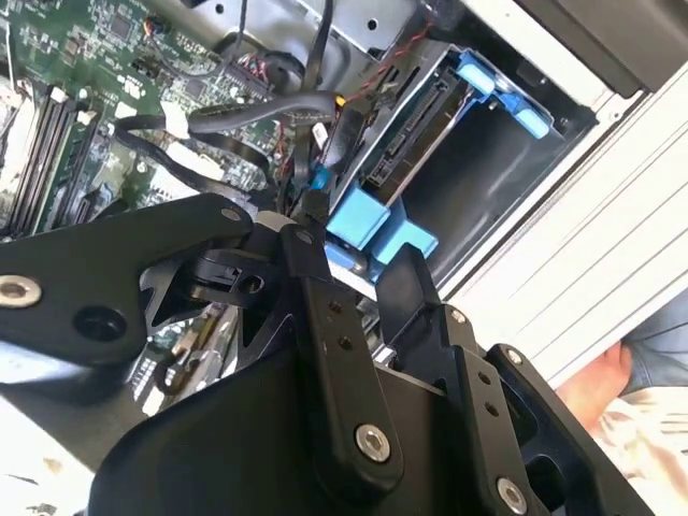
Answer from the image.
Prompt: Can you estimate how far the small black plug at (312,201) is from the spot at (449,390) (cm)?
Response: 7.5

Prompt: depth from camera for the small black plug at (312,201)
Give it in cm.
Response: 14.0

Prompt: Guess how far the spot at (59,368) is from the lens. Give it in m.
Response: 0.057

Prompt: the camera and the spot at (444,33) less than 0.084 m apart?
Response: no

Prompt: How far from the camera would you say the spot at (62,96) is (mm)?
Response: 291

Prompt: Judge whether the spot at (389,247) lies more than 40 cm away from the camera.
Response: no

